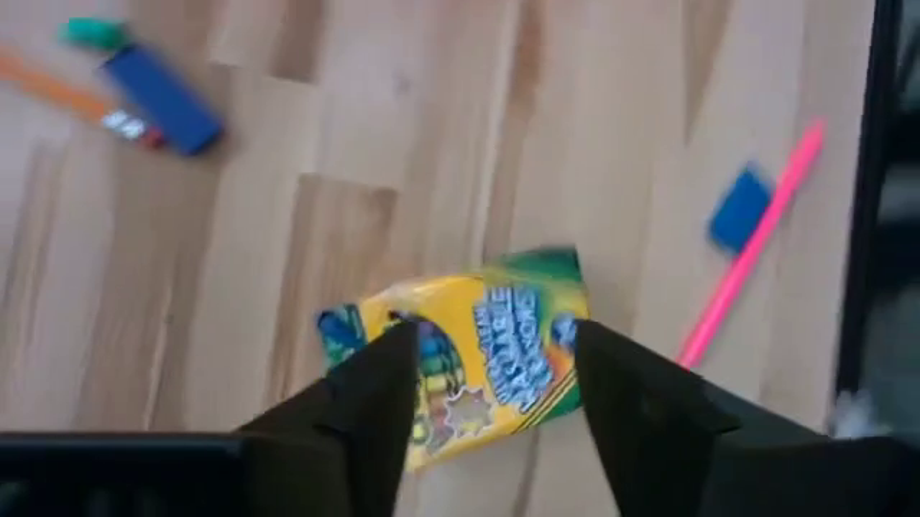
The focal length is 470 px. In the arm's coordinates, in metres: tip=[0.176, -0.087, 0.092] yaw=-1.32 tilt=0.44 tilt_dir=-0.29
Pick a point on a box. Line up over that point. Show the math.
Box: pixel (475, 352)
Going straight down, the gripper lands at: (439, 314)
Error right in the image ≈ 0.014 m
Error up in the image ≈ -0.016 m
Image right, in the arm's axes = (cos(yaw), sin(yaw)) = (cos(-1.32), sin(-1.32)) = (0.248, -0.969)
Image up, in the arm's axes = (-sin(yaw), cos(yaw)) = (0.969, 0.248)
Move = error right × image right + error up × image up = 0.014 × (0.248, -0.969) + (-0.016) × (0.969, 0.248) = (-0.012, -0.018) m
New position = tip + move = (0.176, -0.087) + (-0.012, -0.018) = (0.164, -0.105) m
Length of the move = √((-0.012)² + (-0.018)²) = 0.022 m
Already lined up (within 0.02 m)? 0.022 ≥ 0.02, so no
